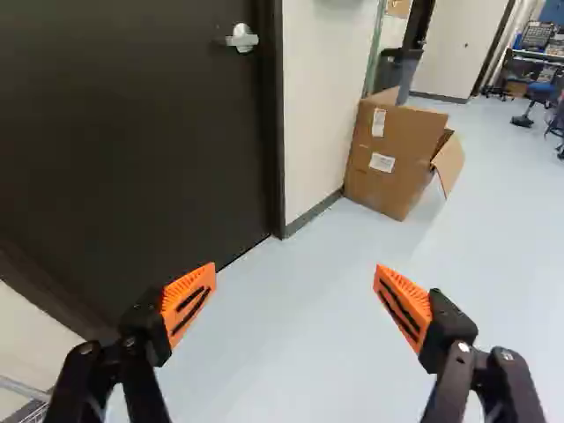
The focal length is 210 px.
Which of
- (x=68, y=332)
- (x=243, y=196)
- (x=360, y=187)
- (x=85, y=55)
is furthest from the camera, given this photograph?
(x=360, y=187)

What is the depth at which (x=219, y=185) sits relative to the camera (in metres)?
0.883

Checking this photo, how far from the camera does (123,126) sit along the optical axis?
1.888 feet

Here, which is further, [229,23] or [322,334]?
[322,334]

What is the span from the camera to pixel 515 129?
289.9 cm

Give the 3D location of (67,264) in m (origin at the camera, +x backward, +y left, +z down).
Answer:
(-0.600, 0.653, 0.130)

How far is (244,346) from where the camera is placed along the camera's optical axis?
81.2 cm

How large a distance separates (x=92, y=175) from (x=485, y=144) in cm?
345.2

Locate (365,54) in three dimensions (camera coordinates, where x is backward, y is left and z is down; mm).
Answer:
(-1067, -382, -851)

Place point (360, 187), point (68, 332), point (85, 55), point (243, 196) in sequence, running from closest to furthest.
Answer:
1. point (85, 55)
2. point (68, 332)
3. point (243, 196)
4. point (360, 187)

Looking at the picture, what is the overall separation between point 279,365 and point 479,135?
351.7 cm

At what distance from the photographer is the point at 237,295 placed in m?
0.973

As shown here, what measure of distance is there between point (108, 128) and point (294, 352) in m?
0.936

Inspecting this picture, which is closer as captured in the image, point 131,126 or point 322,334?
point 131,126

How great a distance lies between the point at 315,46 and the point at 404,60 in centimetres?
226.8

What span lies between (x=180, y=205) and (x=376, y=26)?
1.273 m

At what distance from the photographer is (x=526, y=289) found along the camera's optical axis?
1.002m

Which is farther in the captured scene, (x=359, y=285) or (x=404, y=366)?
(x=359, y=285)

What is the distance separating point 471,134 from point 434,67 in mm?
1958

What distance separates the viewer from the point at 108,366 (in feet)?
0.321

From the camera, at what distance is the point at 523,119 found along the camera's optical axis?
9.517 ft

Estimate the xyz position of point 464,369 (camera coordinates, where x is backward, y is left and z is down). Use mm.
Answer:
(-91, -78, 67)

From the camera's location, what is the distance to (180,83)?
623 mm
